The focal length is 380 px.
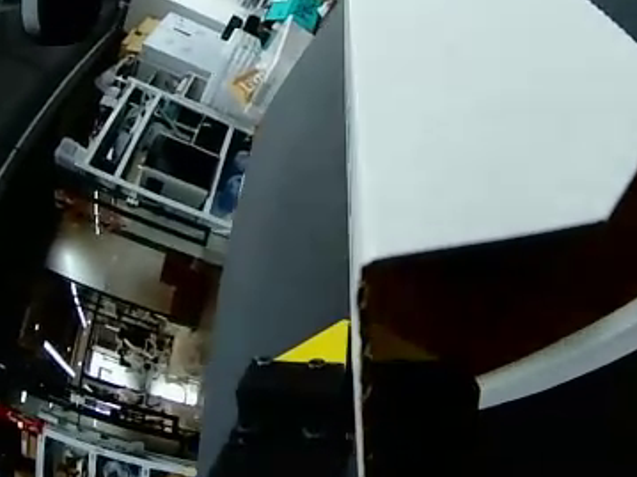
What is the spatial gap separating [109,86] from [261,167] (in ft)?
12.590

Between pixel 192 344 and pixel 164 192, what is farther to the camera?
pixel 192 344

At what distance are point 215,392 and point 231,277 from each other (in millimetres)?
182

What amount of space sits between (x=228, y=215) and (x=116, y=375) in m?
3.508

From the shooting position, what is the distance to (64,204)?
9.451 feet

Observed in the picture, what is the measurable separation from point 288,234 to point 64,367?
19.146 feet

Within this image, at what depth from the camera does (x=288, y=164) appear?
1.565ft

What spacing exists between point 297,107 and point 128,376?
573.1cm

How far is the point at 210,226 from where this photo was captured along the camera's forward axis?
10.407 ft

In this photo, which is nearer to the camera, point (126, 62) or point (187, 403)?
point (126, 62)

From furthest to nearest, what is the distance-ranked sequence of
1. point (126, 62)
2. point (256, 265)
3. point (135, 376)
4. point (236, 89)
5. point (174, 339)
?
point (174, 339) → point (135, 376) → point (126, 62) → point (236, 89) → point (256, 265)

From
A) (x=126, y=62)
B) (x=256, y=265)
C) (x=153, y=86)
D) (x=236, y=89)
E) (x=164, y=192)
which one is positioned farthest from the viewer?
(x=153, y=86)

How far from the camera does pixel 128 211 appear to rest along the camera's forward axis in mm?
2868

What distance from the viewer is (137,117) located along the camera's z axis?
10.975 feet

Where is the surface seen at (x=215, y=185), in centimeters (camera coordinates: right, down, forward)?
(-95.5, -47.1, 334.9)

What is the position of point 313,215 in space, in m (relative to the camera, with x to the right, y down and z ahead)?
(-0.005, -0.021, 0.344)

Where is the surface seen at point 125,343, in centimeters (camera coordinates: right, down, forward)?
(-300.6, 168.5, 511.8)

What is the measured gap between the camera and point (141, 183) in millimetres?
3057

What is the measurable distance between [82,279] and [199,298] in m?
1.824

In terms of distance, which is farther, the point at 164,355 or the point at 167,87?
the point at 164,355

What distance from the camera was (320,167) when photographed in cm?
36.5

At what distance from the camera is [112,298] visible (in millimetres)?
4987

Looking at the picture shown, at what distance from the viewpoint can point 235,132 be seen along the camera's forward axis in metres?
3.851
